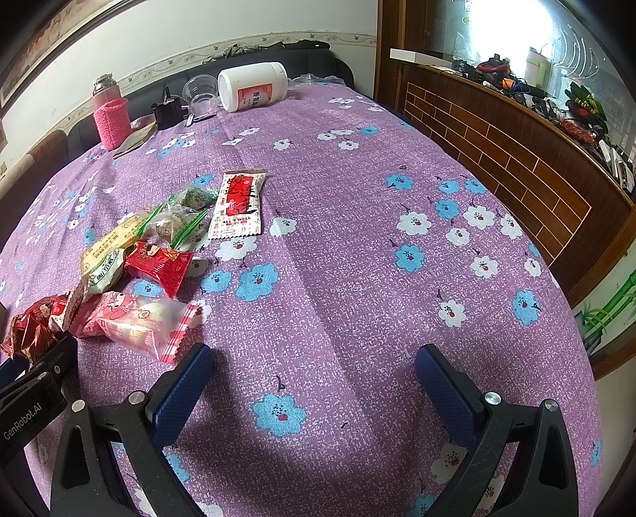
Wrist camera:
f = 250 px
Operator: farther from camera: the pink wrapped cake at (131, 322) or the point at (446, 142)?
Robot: point at (446, 142)
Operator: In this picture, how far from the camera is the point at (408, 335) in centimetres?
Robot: 11.2
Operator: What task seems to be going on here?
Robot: A gripper appears to be getting ready to pick up or sort items on a table covered with a flowered cloth.
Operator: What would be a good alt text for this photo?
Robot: Wrapped snacks and a few containers sit on a purple flowered tablecloth, with black gripper jaws in the foreground.
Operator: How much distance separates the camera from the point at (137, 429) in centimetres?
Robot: 4.6
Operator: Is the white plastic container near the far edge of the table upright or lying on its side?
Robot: Lying on its side
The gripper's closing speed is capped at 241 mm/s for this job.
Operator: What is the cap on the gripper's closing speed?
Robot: 241 mm/s
